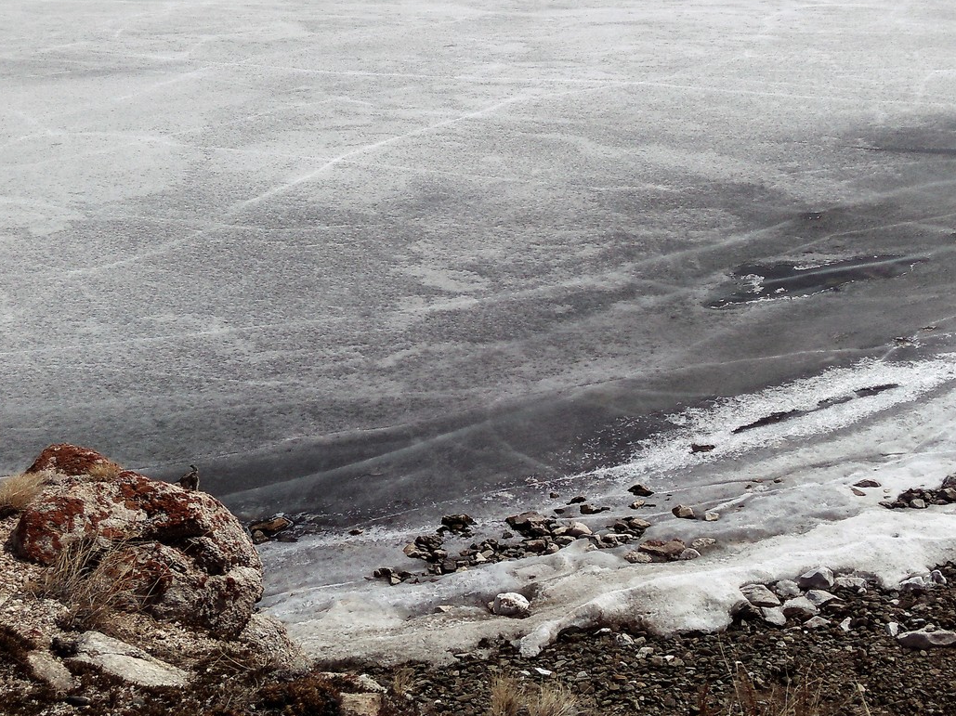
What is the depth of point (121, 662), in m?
3.473
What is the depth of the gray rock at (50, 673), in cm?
331.8
